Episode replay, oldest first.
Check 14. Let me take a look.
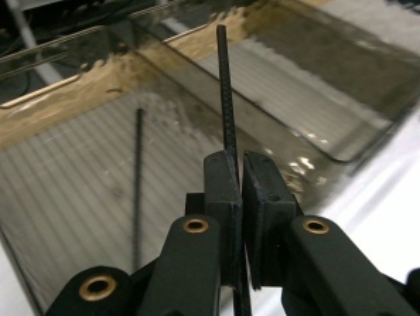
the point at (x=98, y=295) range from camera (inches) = 2.2
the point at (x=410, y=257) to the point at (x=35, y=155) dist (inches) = 13.3
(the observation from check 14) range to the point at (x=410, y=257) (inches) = 9.5
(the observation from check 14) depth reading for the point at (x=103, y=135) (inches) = 12.1
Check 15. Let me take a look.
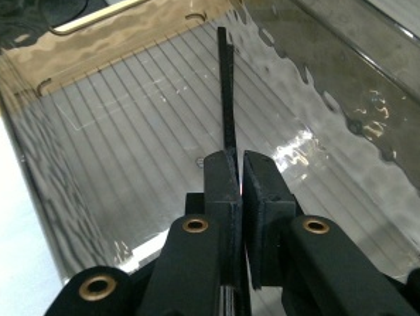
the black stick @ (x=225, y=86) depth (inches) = 8.9
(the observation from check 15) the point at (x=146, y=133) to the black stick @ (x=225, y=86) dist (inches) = 2.6
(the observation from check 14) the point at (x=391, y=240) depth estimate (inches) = 9.9
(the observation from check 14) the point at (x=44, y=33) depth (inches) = 63.6
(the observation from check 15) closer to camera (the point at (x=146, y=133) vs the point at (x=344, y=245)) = point at (x=344, y=245)
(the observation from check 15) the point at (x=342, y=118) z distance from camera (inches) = 6.9
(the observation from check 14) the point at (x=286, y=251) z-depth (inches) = 3.0
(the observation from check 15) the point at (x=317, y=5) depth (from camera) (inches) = 6.9
